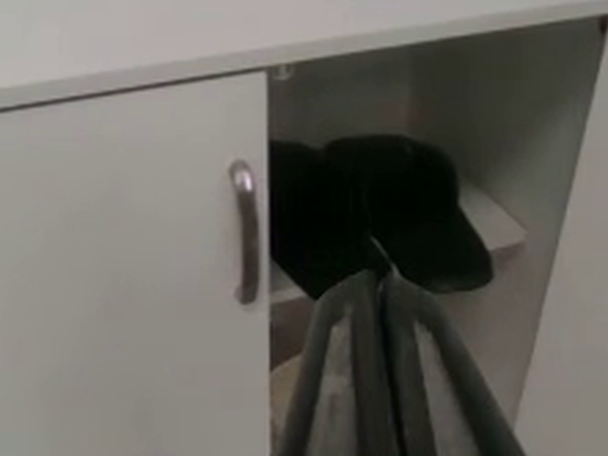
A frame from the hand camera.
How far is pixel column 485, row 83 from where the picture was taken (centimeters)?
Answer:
~80.5cm
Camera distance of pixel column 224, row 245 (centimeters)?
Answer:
~57.2cm
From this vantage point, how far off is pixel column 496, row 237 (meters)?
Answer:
~0.787m
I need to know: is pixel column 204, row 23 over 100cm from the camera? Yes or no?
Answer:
no
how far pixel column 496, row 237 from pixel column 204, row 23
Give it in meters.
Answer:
~0.365m
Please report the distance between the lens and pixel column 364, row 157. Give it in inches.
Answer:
~30.7in
